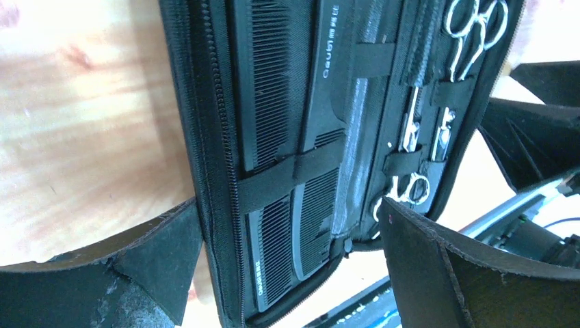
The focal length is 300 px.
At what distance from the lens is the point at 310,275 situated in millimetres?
209

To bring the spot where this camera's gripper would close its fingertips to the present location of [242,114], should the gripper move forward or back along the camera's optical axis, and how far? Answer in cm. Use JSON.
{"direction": "back", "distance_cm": 3.2}

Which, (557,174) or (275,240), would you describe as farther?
(557,174)

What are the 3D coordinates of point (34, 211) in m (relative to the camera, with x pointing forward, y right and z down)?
(0.114, -0.102, 0.018)

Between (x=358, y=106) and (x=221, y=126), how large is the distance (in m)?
0.09

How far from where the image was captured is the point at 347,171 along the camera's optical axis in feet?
0.62

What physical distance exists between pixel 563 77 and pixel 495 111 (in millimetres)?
74

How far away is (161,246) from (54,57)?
2.81 inches

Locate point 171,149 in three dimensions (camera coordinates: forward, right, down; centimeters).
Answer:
(13.2, -5.5, -0.8)

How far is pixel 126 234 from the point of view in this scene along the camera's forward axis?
93 mm

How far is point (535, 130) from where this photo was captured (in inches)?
7.61

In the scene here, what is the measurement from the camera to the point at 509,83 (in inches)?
10.49

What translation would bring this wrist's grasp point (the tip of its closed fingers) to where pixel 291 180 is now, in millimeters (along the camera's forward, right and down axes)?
(3, -1, -10)

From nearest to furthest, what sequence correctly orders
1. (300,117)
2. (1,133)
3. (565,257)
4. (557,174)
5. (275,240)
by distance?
(1,133) < (300,117) < (275,240) < (557,174) < (565,257)

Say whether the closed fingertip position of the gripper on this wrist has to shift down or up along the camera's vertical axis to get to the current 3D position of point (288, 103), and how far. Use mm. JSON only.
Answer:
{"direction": "up", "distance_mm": 46}

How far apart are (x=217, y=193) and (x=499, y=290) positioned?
4.06 inches

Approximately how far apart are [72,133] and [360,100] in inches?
5.39

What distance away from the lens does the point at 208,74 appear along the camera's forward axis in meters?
0.10

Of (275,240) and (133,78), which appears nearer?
(133,78)

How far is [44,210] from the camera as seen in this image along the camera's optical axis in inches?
4.58

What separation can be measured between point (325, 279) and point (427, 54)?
0.560 feet

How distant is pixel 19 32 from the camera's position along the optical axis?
0.293ft

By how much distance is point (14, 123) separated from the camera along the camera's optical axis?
3.89 inches

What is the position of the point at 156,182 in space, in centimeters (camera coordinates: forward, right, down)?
(13.5, -6.4, 0.7)

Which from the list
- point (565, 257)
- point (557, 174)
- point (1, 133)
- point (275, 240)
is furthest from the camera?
point (565, 257)

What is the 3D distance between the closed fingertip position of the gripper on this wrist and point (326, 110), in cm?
4.9

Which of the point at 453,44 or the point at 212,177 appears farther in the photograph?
the point at 453,44
